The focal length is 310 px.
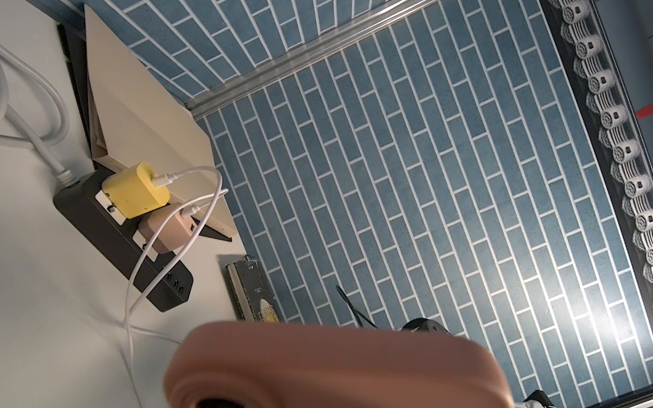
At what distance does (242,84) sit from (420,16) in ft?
1.473

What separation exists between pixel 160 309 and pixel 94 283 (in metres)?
0.082

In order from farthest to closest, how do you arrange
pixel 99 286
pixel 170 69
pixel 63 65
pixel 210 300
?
1. pixel 170 69
2. pixel 210 300
3. pixel 63 65
4. pixel 99 286

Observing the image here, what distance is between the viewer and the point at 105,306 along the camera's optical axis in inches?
11.73

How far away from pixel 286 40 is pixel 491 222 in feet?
2.018

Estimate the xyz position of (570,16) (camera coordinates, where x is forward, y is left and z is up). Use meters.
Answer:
(0.736, -0.560, 0.397)

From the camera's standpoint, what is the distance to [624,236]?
71.5 cm

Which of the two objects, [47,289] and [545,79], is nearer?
[47,289]

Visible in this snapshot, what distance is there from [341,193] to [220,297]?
37.1cm

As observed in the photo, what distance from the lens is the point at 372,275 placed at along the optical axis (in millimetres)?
749

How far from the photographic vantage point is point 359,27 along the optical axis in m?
0.758

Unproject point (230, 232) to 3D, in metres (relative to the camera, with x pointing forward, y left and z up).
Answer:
(0.642, 0.197, -0.059)

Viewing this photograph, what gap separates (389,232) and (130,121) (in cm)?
55.1

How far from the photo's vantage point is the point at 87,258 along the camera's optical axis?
30.2 centimetres

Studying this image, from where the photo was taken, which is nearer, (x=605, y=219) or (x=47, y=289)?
(x=47, y=289)

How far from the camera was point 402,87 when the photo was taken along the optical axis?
2.513ft

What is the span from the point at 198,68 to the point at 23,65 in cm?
38.2

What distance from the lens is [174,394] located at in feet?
0.198

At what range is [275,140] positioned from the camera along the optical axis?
779mm

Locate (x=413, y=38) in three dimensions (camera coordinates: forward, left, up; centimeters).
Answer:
(76.9, -20.7, 36.4)

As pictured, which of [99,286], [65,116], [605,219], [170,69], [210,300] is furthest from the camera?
[605,219]

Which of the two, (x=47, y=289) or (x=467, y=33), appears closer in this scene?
(x=47, y=289)

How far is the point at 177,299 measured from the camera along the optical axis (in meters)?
0.357
